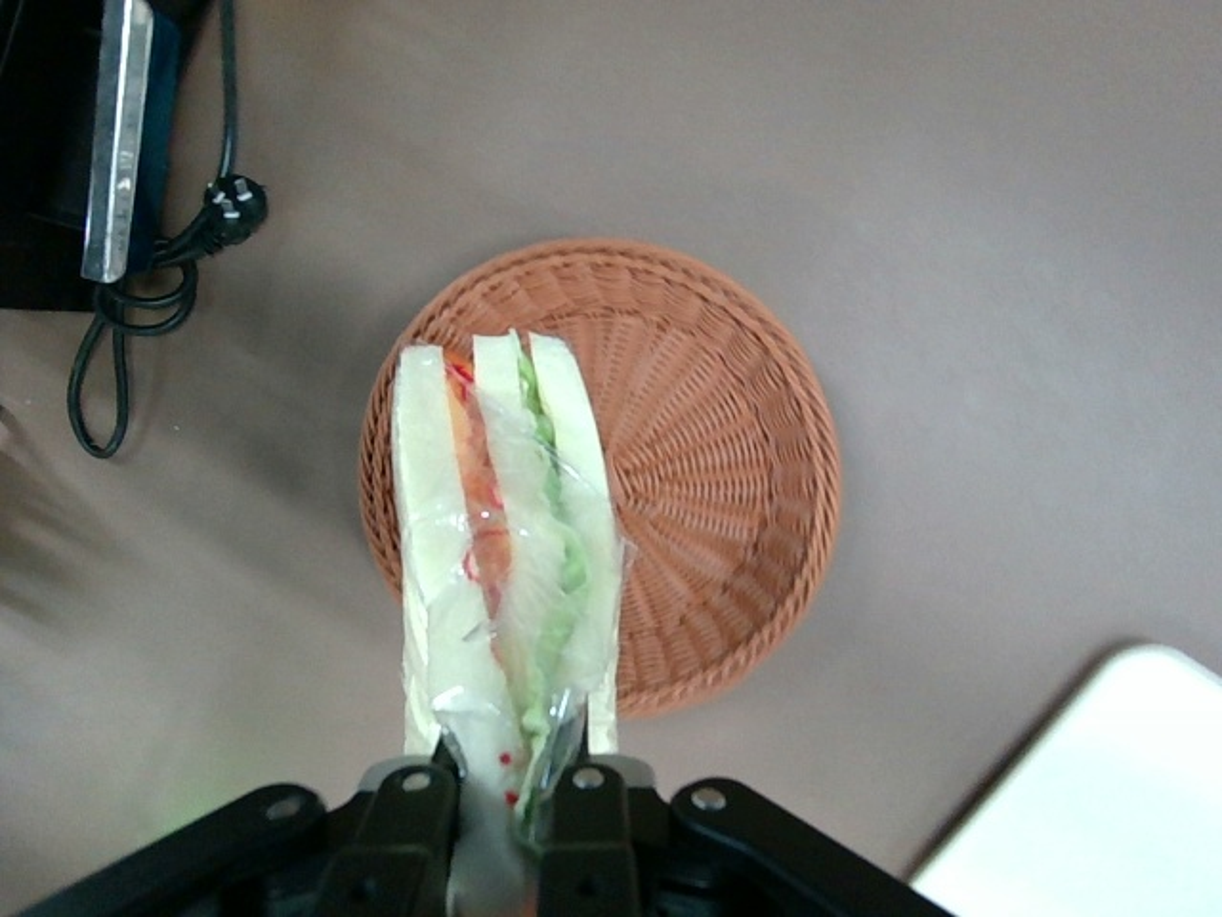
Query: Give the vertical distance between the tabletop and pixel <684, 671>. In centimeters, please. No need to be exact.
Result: Relative to the tabletop, the height of pixel <684, 671> is 4 cm.
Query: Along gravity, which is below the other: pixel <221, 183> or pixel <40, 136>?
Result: Of pixel <221, 183> and pixel <40, 136>, pixel <221, 183> is lower.
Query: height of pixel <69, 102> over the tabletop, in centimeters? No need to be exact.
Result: Pixel <69, 102> is 8 cm above the tabletop.
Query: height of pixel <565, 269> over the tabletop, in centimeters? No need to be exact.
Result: Relative to the tabletop, the height of pixel <565, 269> is 4 cm.
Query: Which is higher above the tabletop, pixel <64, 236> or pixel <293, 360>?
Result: The one that's higher is pixel <64, 236>.
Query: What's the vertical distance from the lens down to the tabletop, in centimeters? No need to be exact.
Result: The camera is 49 cm above the tabletop.
